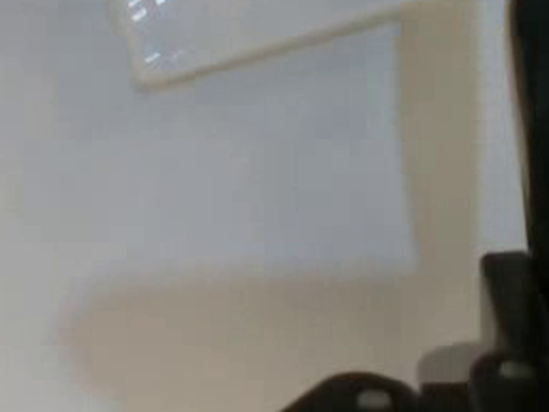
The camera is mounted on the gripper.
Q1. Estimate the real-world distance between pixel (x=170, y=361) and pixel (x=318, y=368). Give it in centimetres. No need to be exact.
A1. 3 cm

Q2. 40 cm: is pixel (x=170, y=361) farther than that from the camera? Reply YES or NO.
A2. NO

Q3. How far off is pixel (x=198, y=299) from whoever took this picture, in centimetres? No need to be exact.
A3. 29 cm

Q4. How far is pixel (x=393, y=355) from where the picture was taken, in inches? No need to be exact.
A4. 11 in

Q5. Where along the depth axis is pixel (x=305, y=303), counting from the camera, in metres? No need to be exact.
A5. 0.28 m

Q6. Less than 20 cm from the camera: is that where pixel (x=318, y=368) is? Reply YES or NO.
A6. NO

